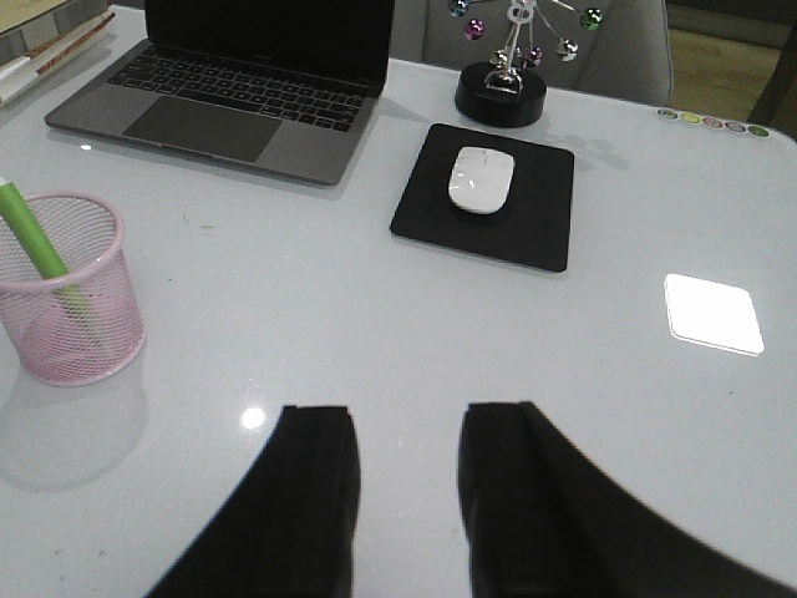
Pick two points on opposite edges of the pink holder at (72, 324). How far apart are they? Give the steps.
Physical span ≈ 12.8 cm
Edge pixels: (47, 193), (83, 384)
Span in the image = √((83 - 47)² + (384 - 193)²) = 194 px
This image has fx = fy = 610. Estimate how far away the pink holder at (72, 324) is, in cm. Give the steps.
Depth = focal length × physical span / span in the image = 610 × 12.8 / 194 = 40.2 cm
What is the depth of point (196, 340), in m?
0.452
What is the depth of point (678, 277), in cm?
55.8
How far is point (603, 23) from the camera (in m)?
0.872
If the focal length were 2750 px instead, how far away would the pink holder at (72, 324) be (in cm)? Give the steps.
Depth = focal length × physical span / span in the image = 2750 × 12.8 / 194 = 181.4 cm
